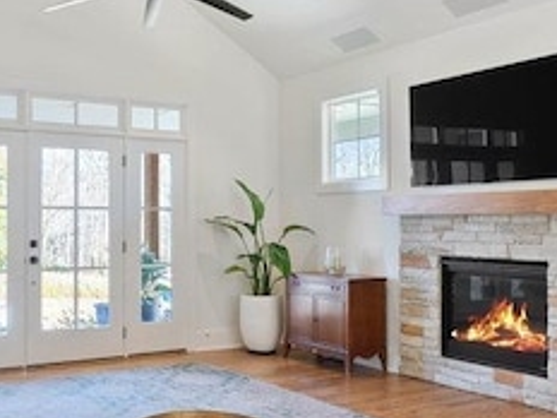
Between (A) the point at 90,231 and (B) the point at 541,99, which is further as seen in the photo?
(A) the point at 90,231

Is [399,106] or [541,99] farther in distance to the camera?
[399,106]

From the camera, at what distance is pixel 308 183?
706 centimetres

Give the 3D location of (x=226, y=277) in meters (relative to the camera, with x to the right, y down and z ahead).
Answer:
(-0.50, 0.64, 7.03)

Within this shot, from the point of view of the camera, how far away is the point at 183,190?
6.78 meters

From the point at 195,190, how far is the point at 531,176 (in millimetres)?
2963

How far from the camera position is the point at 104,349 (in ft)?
20.7

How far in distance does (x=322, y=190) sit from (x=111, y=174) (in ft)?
6.24

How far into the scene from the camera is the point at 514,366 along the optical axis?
5243 mm

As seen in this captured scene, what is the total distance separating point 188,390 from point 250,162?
2627mm

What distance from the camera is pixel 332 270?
6.43 metres

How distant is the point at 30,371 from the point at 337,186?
3.01 meters

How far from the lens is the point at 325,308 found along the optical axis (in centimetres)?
617

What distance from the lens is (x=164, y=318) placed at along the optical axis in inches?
262

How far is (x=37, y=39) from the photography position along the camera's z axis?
6.01m

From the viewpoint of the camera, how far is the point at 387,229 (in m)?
6.23

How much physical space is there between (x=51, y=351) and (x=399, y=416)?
9.50 feet

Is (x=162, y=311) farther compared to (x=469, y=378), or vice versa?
(x=162, y=311)

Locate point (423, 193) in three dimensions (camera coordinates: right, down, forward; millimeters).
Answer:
(1050, -116, 5674)

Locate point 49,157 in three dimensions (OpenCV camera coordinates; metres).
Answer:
(-1.90, -0.43, 6.07)

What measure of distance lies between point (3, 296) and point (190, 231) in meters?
1.76
